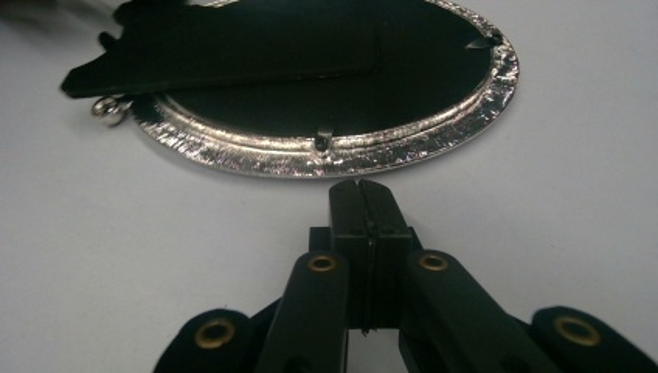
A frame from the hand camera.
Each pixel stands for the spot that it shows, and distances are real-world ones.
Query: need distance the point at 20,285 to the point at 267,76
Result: About 11 cm
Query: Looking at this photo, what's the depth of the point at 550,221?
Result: About 12 cm
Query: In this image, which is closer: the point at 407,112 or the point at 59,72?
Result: The point at 407,112
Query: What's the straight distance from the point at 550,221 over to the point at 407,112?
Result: About 6 cm
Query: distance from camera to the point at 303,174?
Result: About 11 cm
